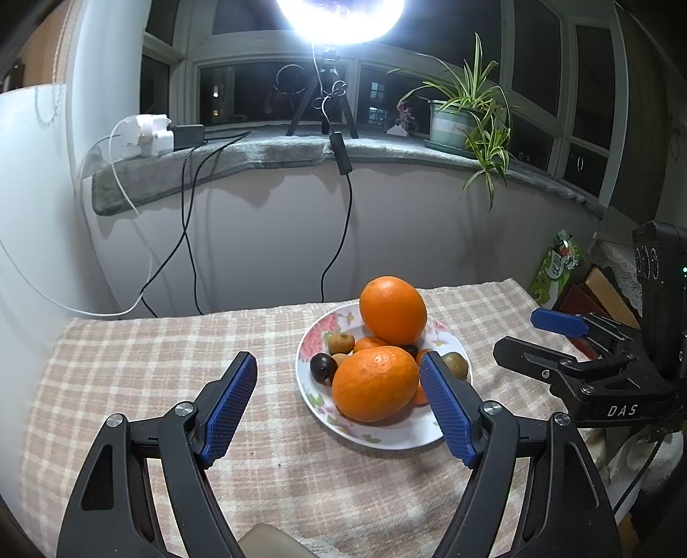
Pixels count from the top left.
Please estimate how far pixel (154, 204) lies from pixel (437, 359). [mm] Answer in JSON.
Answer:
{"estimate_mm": 462}
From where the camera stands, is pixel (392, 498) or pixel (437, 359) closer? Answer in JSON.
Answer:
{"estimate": "pixel (437, 359)"}
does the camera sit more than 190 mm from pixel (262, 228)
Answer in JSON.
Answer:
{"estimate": true}
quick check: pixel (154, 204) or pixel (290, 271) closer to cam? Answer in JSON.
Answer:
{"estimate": "pixel (154, 204)"}
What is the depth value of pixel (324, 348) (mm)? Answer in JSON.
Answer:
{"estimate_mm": 271}
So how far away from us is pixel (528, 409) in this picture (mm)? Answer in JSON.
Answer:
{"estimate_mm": 224}
